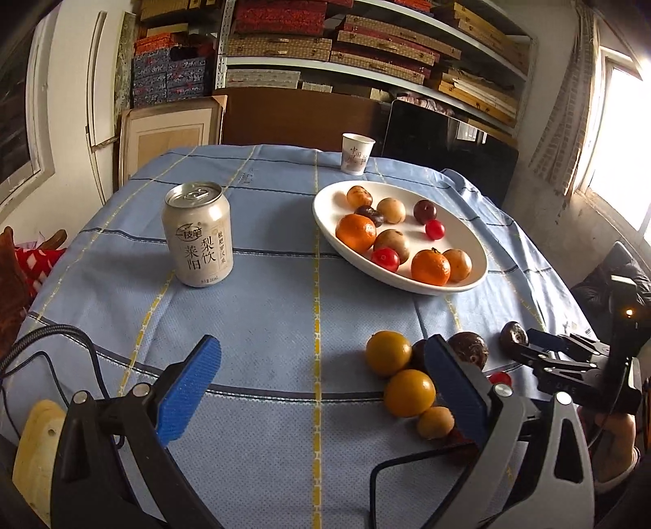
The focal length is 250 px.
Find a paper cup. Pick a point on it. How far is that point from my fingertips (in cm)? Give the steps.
Where the fingertips would meet: at (321, 333), depth ~ 13.1 cm
Paper cup: at (357, 154), depth ~ 48.9 cm
Ahead = object depth - fingertip depth = 48.9 - 13.1 = 35.8 cm
Right of the fingertips ~ 7.6 cm
Down from the fingertips ~ -27.7 cm
Straight-line distance = sqrt(ahead**2 + right**2 + down**2) = sqrt(35.8**2 + 7.6**2 + (-27.7)**2) = 45.9 cm
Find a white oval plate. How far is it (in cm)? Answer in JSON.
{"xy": [326, 200], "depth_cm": 34.7}
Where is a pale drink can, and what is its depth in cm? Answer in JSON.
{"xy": [198, 234], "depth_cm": 18.8}
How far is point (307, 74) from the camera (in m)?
1.057
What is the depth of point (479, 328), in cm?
24.4
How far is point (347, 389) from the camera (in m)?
0.178
